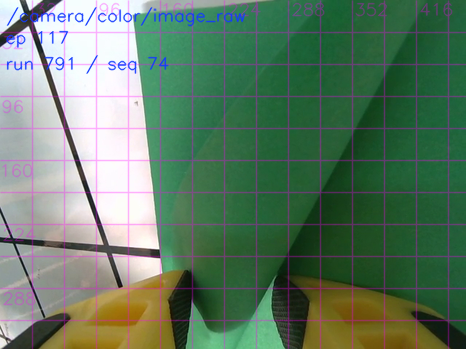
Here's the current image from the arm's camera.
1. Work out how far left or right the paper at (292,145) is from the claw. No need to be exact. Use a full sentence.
The side offset from the fingertips to the paper at (292,145) works out to 0.01m to the right.
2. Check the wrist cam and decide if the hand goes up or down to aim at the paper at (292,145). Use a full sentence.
Per the wrist feed, pointing the jaws at the paper at (292,145) needs a move up.
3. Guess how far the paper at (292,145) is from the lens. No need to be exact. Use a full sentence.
The z-distance from the camera to the paper at (292,145) is 0.07m.
